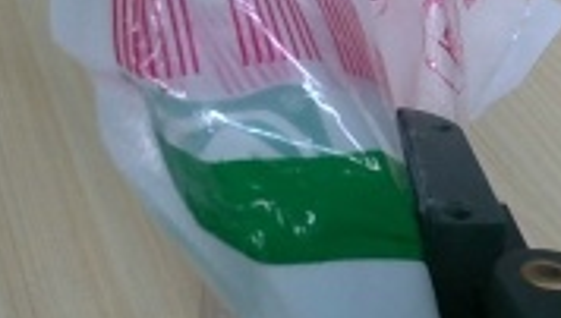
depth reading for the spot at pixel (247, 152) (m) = 0.07
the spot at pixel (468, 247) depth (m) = 0.08
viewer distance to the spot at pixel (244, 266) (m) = 0.07
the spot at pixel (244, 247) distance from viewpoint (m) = 0.07
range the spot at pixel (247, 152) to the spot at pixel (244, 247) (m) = 0.01
